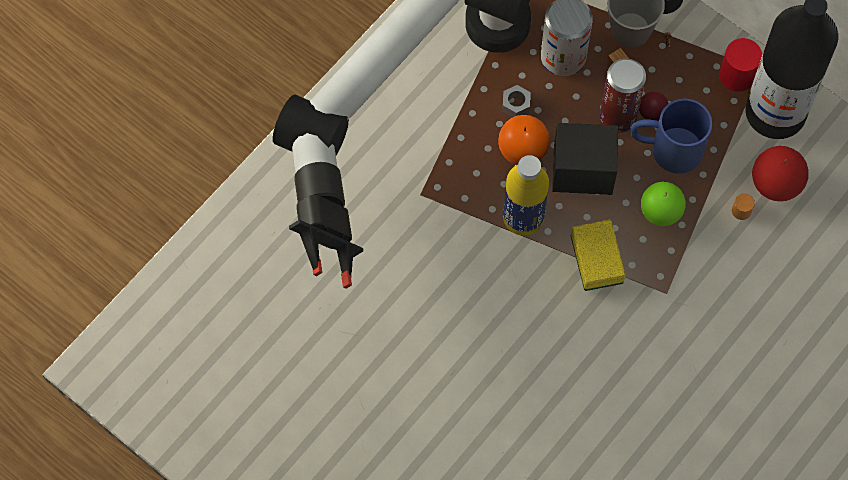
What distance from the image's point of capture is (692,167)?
2.775 metres

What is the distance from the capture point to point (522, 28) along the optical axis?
2.831m

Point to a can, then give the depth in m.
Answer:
(566, 36), 2.729 m

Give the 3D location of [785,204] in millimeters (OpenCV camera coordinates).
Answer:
(507, -50, 2767)

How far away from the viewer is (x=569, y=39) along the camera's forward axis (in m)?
2.732

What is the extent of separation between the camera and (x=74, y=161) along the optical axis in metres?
3.650

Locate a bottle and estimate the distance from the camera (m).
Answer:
[791,69], 2.609 m

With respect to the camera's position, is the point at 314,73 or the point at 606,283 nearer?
the point at 606,283

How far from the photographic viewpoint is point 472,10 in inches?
111.88

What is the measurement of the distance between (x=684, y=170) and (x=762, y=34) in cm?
85.2

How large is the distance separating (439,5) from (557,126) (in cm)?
24.2

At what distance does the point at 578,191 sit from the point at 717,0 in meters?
0.930

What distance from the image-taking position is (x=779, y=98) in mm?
2691

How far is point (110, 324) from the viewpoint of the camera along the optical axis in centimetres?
270.1

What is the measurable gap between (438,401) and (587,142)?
0.410 meters

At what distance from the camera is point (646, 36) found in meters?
2.827

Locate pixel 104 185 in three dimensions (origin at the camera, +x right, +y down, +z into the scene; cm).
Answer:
(-58.8, -10.0, 363.1)

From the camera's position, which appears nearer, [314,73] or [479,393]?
[479,393]

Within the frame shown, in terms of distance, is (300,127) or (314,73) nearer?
(300,127)
